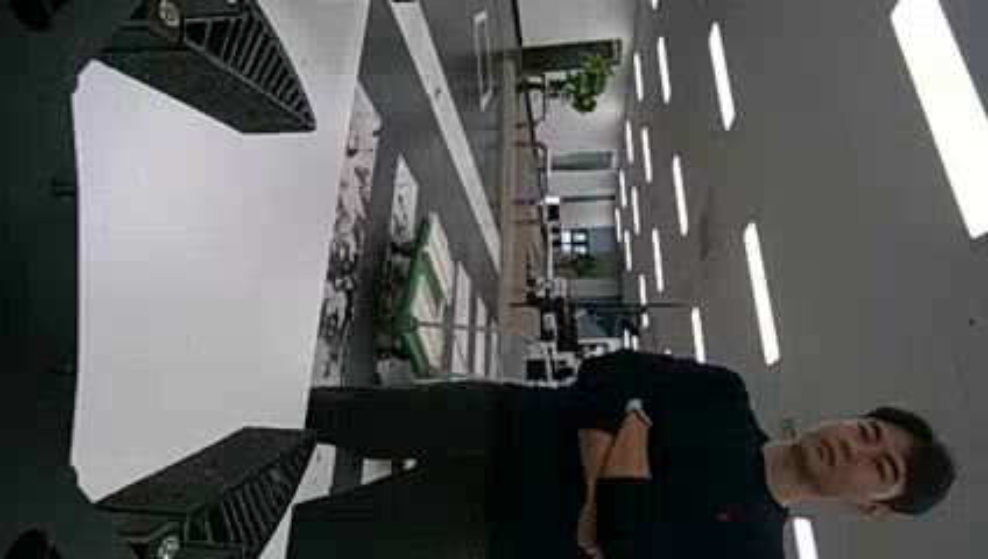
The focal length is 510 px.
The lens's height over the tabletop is 33.9 cm.
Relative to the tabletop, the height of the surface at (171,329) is 0.0 cm.
